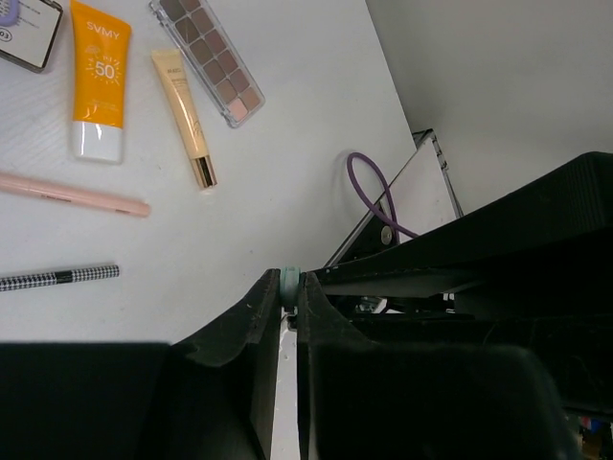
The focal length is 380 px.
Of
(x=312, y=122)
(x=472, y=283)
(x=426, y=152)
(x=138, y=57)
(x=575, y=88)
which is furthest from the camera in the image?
(x=426, y=152)

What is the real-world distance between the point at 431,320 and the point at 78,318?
0.916 feet

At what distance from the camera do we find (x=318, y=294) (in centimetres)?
11.4

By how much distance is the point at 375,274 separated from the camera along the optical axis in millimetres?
141

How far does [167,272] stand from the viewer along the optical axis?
34.3cm

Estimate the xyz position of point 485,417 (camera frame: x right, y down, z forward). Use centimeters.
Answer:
(1.5, 1.5, 3.0)

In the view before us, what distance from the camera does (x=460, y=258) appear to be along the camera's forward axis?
0.399 feet

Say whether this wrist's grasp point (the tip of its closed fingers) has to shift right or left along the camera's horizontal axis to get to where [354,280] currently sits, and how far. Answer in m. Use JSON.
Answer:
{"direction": "right", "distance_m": 0.026}

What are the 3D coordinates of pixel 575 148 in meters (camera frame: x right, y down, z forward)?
(0.418, -0.135, 0.567)

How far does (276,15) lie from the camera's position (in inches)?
16.42

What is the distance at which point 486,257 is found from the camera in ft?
0.379

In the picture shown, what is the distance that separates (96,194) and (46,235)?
46 mm

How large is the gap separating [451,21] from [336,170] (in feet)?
0.956

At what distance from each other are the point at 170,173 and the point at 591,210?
317 mm

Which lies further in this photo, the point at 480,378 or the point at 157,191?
the point at 157,191

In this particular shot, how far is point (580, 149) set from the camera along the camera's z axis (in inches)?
22.23

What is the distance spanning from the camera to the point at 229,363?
6.3cm

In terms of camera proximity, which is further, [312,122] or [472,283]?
[312,122]

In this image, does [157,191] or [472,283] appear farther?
[157,191]

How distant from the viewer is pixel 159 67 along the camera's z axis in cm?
32.4

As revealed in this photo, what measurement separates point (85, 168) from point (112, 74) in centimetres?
7.6

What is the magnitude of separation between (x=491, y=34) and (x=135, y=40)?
1.577ft

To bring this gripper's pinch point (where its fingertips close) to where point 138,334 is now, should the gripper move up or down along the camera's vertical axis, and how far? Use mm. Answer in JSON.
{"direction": "down", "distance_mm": 70}

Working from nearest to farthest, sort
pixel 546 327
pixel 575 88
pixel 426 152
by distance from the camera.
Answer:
pixel 546 327 < pixel 575 88 < pixel 426 152

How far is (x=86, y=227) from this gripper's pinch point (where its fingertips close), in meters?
0.221

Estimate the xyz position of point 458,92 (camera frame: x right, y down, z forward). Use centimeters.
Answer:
(25.8, -23.7, 61.5)

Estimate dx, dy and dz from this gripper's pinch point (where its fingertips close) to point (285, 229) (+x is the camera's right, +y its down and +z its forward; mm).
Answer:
(-14, -24, 293)
